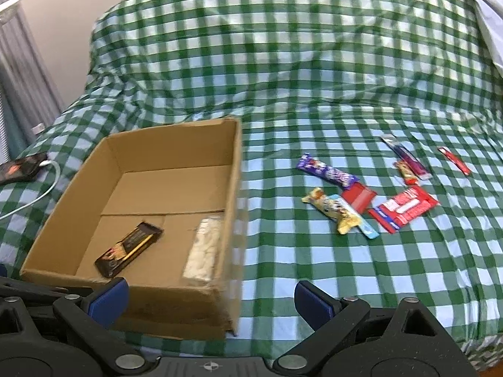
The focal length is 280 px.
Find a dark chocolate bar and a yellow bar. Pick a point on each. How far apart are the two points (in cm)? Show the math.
Dark chocolate bar: pixel (129, 249), depth ≈ 41.2 cm
Yellow bar: pixel (333, 209), depth ≈ 41.6 cm
Difference across the image ≈ 32.9 cm
Depth difference = 41.6 − 41.2 = 0.4 cm
Distance = √(difference across the image² + depth difference²) = √(32.9² + 0.4²) = 32.9 cm
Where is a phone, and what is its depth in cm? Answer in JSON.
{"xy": [17, 169], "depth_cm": 44.5}
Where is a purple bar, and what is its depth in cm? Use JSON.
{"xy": [327, 171], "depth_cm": 48.3}
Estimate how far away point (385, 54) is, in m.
0.53
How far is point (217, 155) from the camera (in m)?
0.53
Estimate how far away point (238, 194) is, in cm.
36.2
